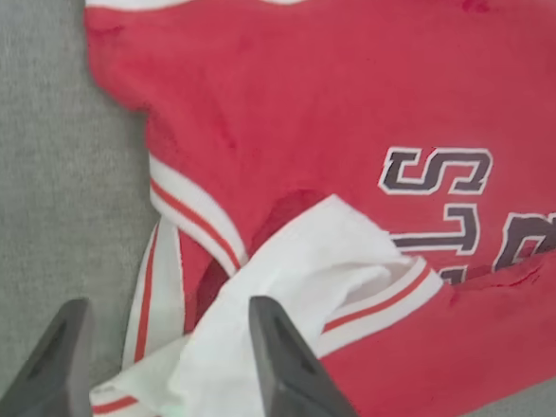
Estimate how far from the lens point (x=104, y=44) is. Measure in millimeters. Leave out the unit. 168
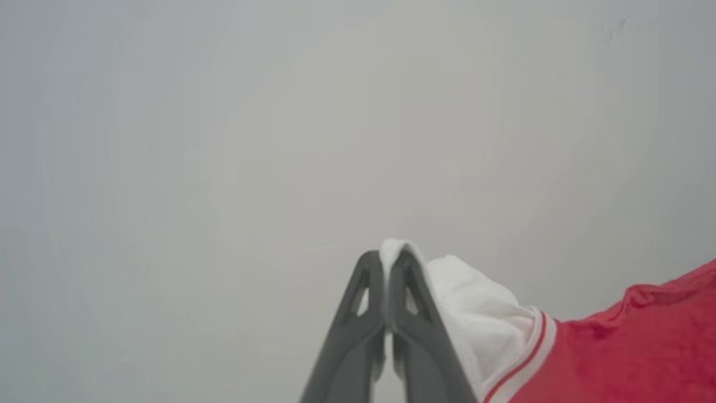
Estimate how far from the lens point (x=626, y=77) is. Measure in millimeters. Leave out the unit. 495
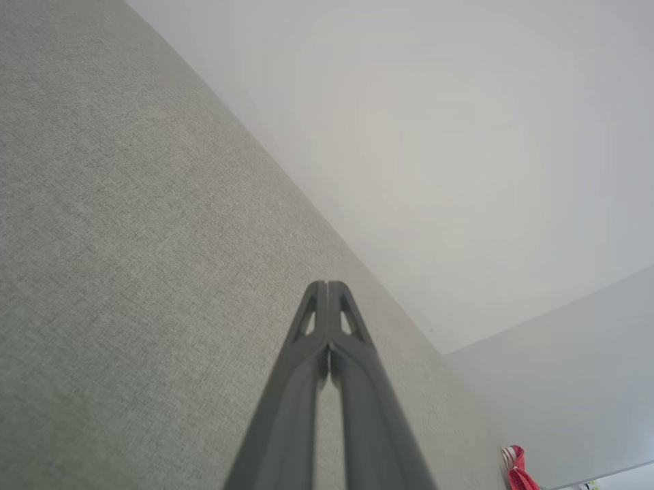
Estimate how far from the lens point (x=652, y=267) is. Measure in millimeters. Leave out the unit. 687
